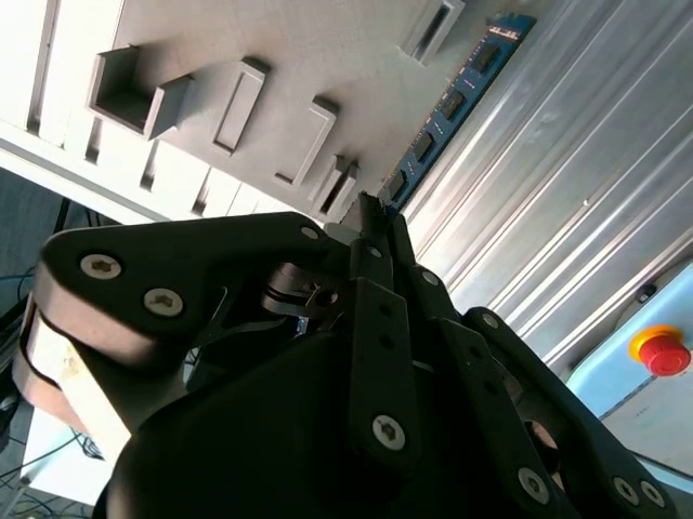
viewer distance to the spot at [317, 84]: 10 in
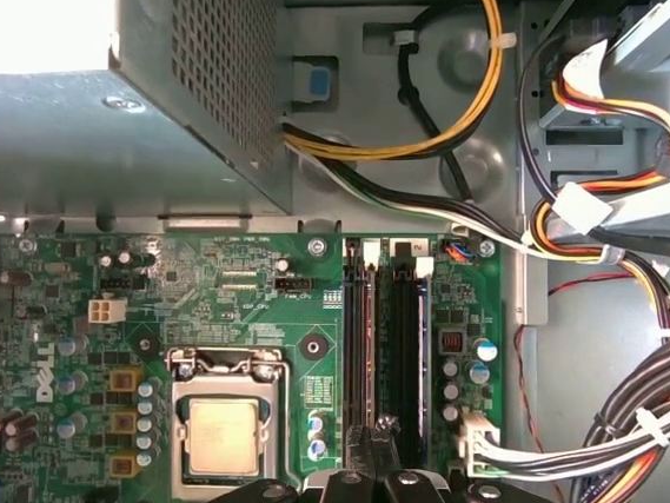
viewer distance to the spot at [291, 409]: 8 in
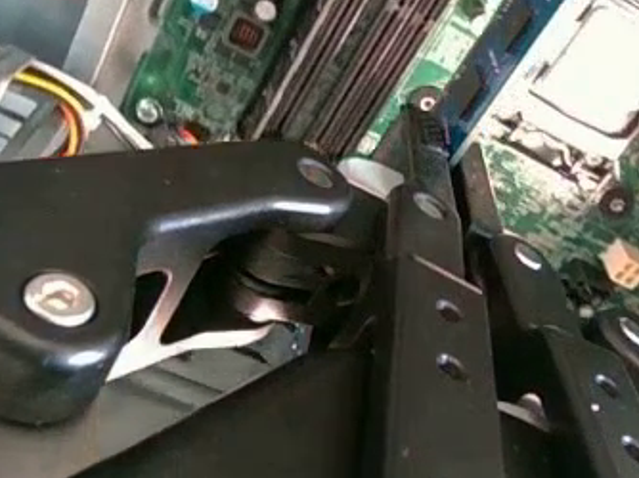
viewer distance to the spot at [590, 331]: 5 in
